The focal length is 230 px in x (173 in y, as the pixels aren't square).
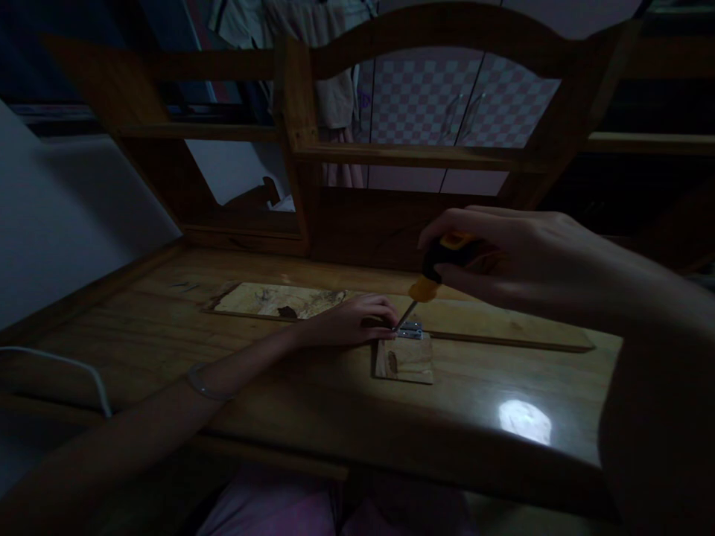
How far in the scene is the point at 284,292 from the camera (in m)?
0.395

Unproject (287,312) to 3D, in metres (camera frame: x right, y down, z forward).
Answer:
(-0.109, 0.092, 0.356)

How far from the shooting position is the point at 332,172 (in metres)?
1.029

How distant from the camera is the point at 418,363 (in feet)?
0.952

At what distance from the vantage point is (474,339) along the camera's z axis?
0.317 meters

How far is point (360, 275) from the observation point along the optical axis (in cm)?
46.8

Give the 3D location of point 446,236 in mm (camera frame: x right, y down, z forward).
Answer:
(64, -30, 167)

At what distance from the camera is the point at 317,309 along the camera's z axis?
0.362 metres

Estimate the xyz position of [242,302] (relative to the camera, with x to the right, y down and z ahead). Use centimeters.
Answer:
(-18.8, 7.4, 37.4)

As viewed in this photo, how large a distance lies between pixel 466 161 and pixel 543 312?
292 mm

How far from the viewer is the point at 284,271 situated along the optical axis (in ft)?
1.556

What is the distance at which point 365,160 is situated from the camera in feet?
1.100

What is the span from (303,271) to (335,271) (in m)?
0.065

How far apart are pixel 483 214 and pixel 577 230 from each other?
0.047 meters

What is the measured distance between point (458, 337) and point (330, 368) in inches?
7.03

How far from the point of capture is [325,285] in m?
0.436
